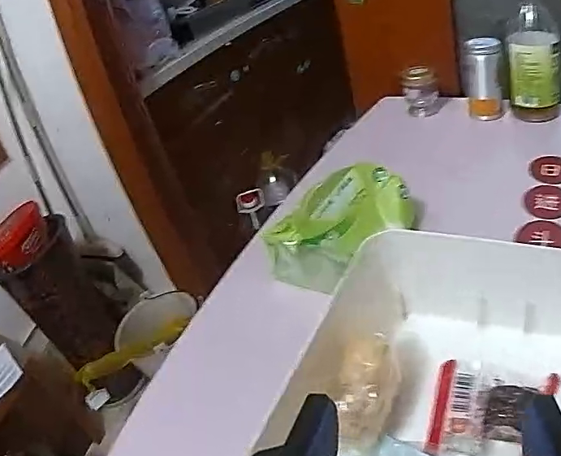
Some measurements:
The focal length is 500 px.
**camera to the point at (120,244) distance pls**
58.3 in

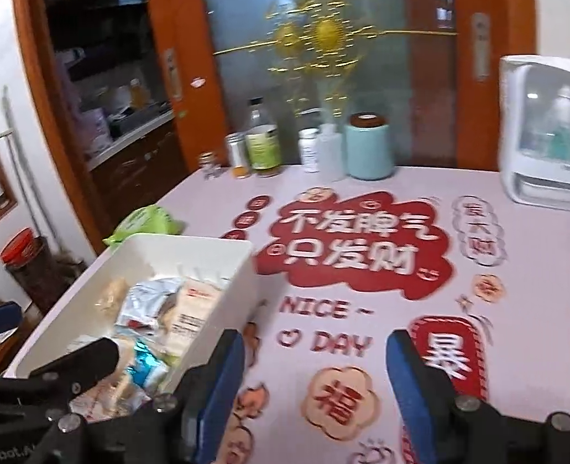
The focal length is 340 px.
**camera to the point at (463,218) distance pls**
22.0 in

